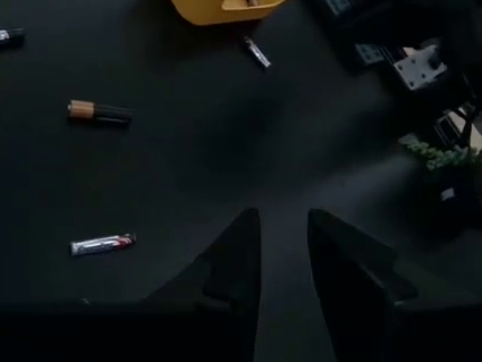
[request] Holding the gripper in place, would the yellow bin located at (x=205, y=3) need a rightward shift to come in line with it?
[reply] yes
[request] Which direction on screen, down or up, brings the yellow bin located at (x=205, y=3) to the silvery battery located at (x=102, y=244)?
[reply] down
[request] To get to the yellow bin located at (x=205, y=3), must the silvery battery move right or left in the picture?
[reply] right
